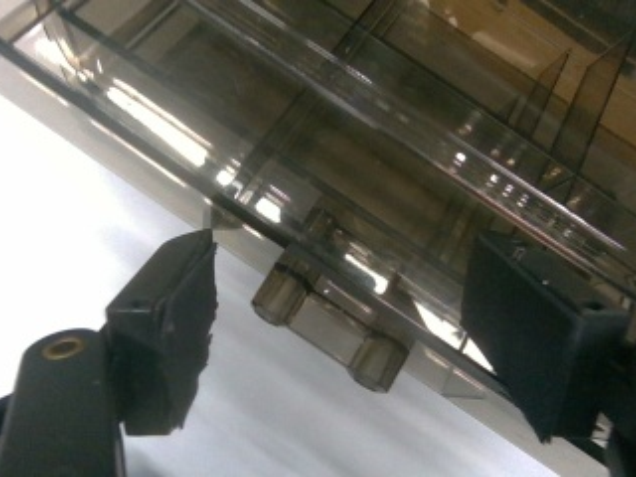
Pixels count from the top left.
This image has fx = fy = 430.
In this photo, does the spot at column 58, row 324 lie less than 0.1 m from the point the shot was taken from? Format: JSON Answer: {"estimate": false}
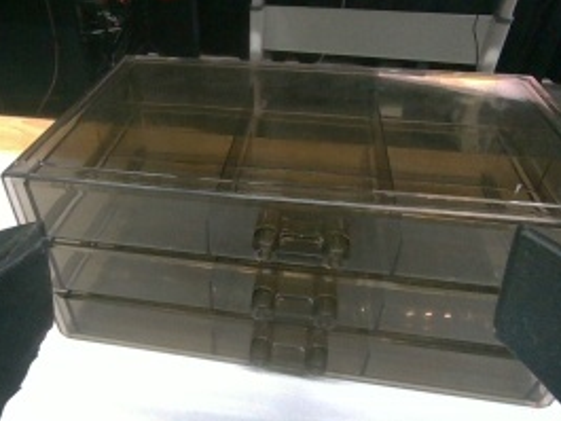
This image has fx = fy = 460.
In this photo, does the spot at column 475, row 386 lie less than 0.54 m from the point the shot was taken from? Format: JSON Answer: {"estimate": true}
